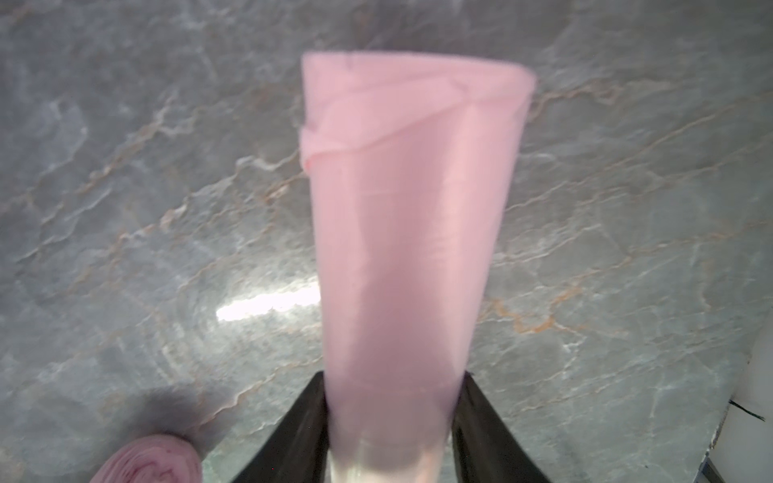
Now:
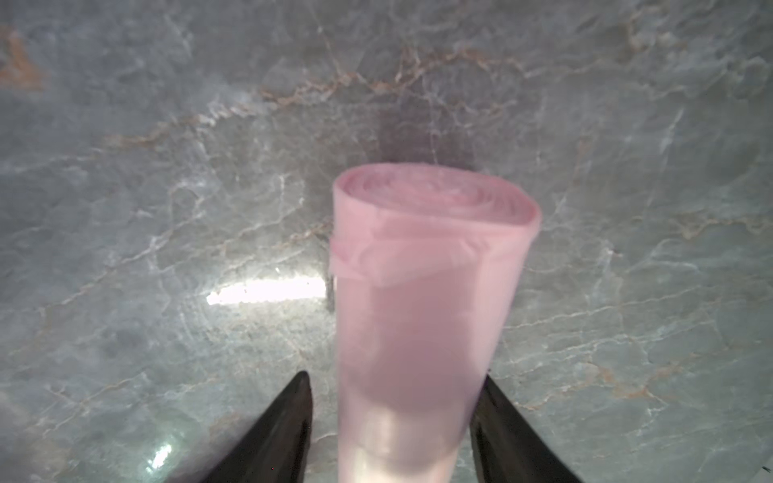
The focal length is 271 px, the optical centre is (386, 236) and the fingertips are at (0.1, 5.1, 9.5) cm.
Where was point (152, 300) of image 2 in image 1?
out of view
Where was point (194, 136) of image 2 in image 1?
out of view
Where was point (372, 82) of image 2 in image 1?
out of view
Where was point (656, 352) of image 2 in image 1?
[547, 271]
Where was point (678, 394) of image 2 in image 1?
[592, 322]
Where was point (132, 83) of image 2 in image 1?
out of view
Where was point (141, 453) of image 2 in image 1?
[43, 446]
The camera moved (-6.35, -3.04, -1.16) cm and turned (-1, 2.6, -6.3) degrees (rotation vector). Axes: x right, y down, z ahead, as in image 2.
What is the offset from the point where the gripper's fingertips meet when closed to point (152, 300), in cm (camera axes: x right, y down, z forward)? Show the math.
Match in image 1: out of view, so can't triangulate
Estimated depth ≈ 10.6 cm
Right of the camera = (x - centre x) · depth / focal length = (152 - 386) · 10.6 / 271 = -9.2 cm
Down from the camera = (y - centre y) · depth / focal length = (300 - 236) · 10.6 / 271 = 2.5 cm
Offset = (right, down, depth) - fingertips = (-9.2, 2.5, 10.6) - (0.1, 5.1, 9.5) = (-9.3, -2.6, 1.1) cm
Would the fingertips close on that exact spot? no
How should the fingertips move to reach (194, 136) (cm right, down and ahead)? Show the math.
Match in image 1: out of view, so can't triangulate
Estimated depth ≈ 8.1 cm
Right of the camera ≈ -5.8 cm
Down from the camera ≈ -2.8 cm
Offset = (right, down, depth) - fingertips = (-5.8, -2.8, 8.1) - (0.1, 5.1, 9.5) = (-5.9, -7.9, -1.4) cm
Would the fingertips close on that exact spot? no
